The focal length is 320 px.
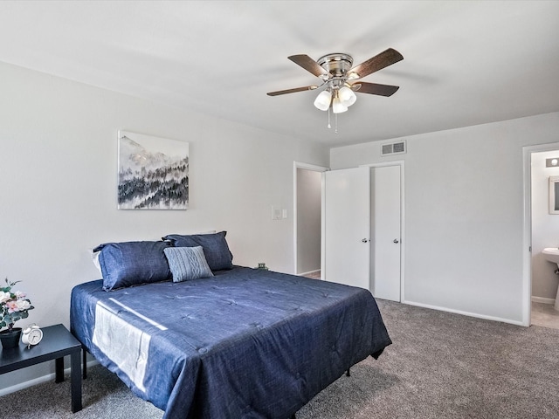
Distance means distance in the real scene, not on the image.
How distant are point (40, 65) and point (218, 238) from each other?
197 centimetres

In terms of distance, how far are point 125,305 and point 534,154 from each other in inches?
216

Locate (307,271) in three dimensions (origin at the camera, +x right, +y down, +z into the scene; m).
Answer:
(0.54, 1.19, 6.21)

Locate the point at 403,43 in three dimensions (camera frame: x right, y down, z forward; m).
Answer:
(0.78, -1.04, 2.03)

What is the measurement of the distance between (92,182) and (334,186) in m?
3.40

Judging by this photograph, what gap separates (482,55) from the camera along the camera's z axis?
7.18 feet

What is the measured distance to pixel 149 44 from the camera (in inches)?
81.0

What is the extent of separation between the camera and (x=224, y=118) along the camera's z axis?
369cm

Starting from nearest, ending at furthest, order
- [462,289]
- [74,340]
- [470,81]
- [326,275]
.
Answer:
[74,340] < [470,81] < [462,289] < [326,275]

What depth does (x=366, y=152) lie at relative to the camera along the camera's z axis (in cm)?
495

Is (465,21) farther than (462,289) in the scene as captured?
No

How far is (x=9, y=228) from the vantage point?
7.59ft

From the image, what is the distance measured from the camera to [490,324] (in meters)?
3.67

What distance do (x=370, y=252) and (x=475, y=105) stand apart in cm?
239

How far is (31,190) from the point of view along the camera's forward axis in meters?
2.41

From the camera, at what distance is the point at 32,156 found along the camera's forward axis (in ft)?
7.95

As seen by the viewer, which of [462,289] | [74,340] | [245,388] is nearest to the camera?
[245,388]

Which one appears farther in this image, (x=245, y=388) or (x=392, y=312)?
(x=392, y=312)

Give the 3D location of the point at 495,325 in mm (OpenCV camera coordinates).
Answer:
(2427, 1299, 3643)

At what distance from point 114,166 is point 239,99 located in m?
1.28

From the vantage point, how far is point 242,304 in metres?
2.06

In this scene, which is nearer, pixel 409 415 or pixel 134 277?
pixel 409 415

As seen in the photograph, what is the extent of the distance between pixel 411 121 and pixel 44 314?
13.2ft
